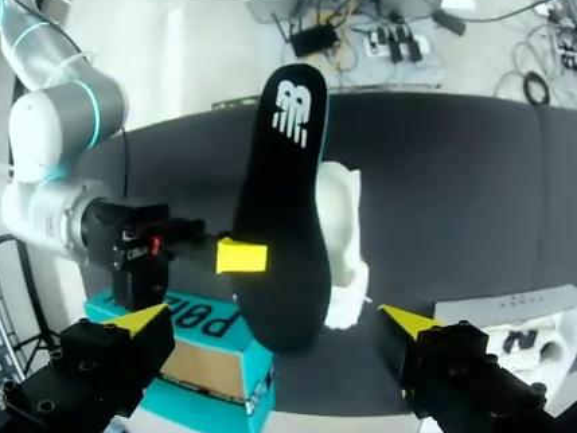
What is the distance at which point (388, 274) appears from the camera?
0.488m

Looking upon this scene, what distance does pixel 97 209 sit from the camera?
233mm

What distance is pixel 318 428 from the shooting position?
1.481m

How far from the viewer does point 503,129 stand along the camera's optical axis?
39.4 cm

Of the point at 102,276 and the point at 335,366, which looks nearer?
the point at 335,366

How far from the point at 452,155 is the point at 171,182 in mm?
552

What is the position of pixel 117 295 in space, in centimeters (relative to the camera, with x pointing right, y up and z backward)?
(-16.4, -7.8, -23.2)

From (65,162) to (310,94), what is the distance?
0.948ft

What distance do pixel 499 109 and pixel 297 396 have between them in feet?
2.434

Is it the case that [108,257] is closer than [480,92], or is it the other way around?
[108,257]

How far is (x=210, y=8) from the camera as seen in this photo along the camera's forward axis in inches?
48.48

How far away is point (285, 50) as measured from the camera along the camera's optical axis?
1086 mm

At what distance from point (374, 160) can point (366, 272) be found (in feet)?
0.649

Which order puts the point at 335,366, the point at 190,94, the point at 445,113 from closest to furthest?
the point at 445,113 → the point at 335,366 → the point at 190,94

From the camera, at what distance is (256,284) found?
9.37 inches

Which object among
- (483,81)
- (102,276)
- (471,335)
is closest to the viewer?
(471,335)

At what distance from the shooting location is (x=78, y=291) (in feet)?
5.977

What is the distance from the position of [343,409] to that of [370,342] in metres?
0.214

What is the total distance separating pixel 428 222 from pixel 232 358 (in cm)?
50.9

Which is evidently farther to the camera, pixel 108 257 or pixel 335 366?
pixel 335 366

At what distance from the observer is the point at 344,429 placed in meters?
1.437

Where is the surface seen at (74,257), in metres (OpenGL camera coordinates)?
(-0.227, -0.047, -0.239)

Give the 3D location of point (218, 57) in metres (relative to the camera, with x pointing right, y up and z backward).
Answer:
(-0.355, 0.818, -1.262)
